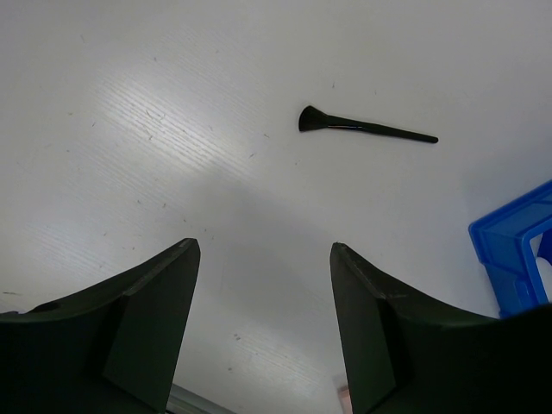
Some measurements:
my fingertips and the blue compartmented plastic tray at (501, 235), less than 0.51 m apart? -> yep
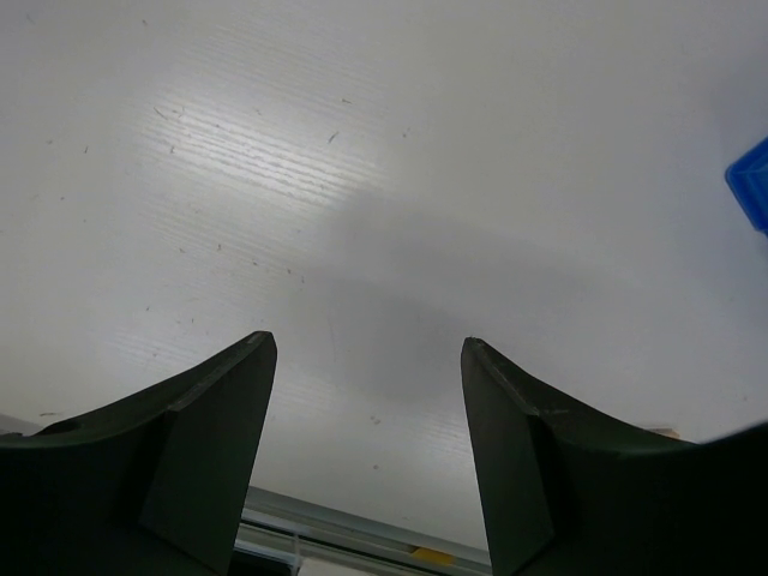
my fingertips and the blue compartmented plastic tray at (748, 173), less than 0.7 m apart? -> yep
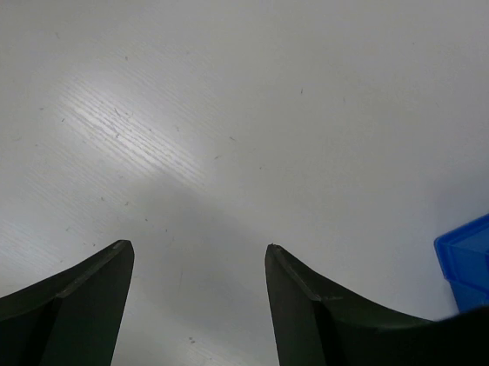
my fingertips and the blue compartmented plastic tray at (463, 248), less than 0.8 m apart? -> yep
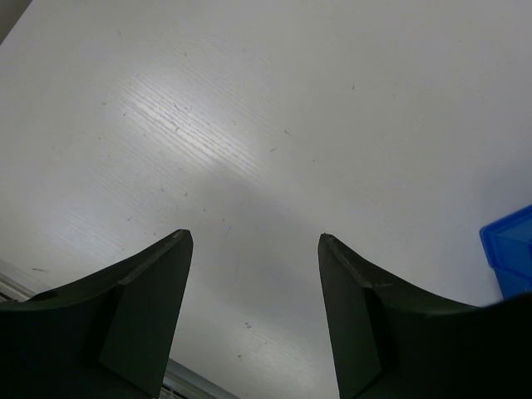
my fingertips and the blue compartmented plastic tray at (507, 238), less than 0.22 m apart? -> nope
